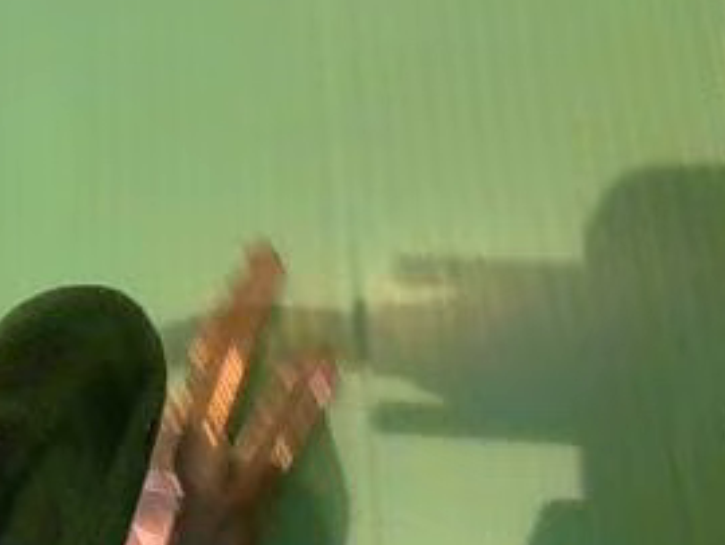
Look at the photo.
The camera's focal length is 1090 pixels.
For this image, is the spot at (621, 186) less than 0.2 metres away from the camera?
yes

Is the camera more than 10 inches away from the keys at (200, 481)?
no

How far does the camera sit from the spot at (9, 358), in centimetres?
about 8.6 centimetres

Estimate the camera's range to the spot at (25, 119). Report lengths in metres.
about 0.150 metres

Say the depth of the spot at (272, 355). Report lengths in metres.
about 0.131 metres

